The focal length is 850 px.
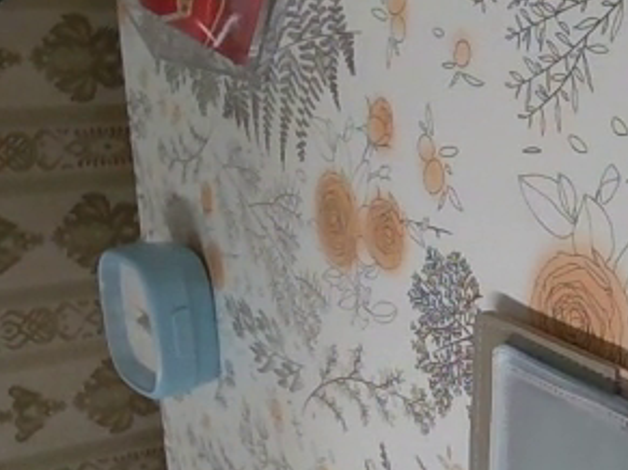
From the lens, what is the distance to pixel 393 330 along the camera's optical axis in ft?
1.024

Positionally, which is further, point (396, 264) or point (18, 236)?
point (18, 236)

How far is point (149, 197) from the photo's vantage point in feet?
2.090

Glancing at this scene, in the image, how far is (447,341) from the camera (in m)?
0.278

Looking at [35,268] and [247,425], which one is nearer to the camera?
[247,425]

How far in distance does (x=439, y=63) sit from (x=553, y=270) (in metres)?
0.079

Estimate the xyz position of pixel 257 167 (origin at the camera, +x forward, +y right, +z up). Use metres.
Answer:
(0.421, -0.026, 0.033)

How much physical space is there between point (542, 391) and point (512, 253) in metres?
0.044

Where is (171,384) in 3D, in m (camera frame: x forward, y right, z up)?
(0.516, -0.083, -0.089)

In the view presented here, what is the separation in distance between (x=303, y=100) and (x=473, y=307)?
5.45 inches

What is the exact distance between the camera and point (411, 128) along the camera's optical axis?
0.284 metres

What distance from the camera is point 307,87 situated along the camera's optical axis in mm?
358

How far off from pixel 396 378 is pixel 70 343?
47.8 cm

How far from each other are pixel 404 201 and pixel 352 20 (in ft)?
0.235

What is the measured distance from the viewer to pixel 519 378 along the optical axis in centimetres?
22.3

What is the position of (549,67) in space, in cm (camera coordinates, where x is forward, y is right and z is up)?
(21.5, 6.1, 4.4)

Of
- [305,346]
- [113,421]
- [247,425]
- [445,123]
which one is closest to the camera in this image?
[445,123]

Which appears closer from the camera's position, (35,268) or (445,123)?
(445,123)

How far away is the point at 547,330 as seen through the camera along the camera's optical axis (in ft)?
0.750

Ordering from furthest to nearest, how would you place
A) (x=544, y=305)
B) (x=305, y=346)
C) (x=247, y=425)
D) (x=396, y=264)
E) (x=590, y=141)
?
(x=247, y=425) → (x=305, y=346) → (x=396, y=264) → (x=544, y=305) → (x=590, y=141)

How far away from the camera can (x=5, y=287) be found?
2.325ft

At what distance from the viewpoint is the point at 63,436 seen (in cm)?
74.1

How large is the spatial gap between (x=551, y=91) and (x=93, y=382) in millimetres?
607
